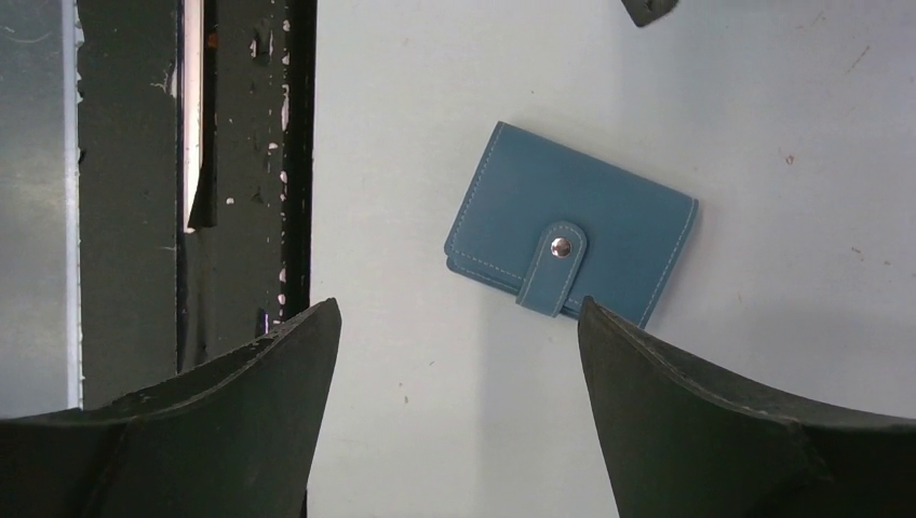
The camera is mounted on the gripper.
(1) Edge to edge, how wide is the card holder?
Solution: 0.103m
